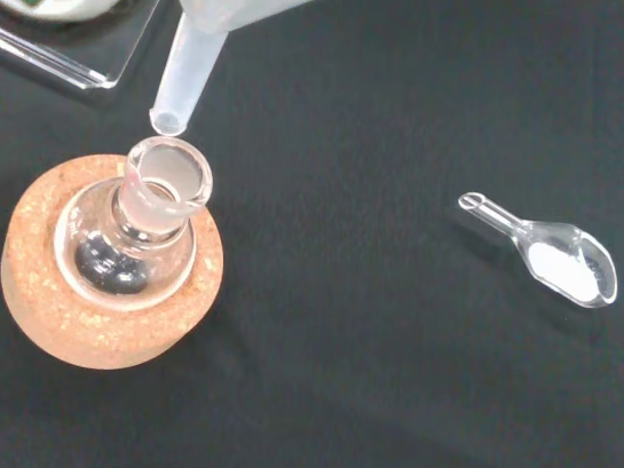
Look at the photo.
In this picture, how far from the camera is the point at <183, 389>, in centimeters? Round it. Estimated at 28 centimeters.
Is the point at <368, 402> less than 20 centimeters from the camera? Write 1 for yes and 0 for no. 0
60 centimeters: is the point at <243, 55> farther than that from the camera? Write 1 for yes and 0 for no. 0
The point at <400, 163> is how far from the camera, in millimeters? About 381 millimeters.
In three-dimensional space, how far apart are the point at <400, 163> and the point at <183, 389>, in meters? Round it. Roughly 0.18 meters in a straight line.
